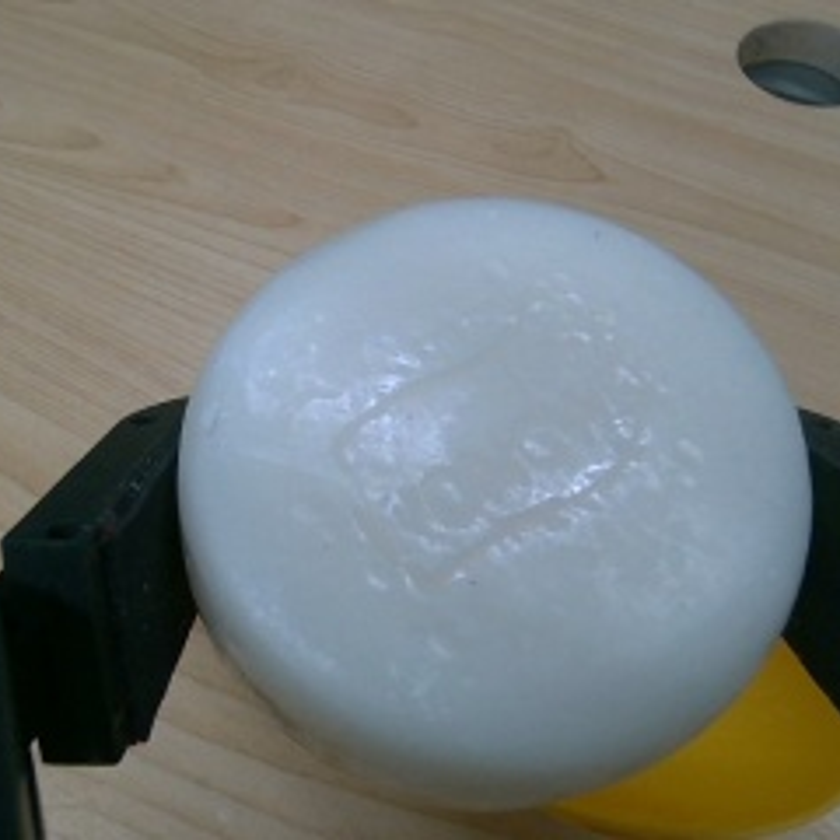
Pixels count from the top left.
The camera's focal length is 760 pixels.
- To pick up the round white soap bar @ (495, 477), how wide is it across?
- 2.4 inches
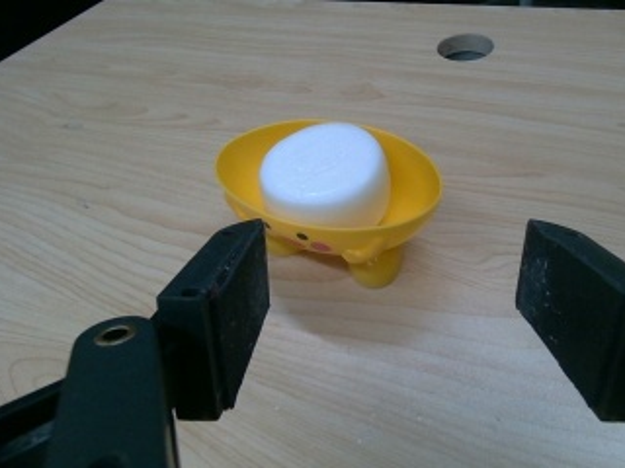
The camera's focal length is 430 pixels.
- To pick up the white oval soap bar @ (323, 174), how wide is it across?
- 2.4 inches
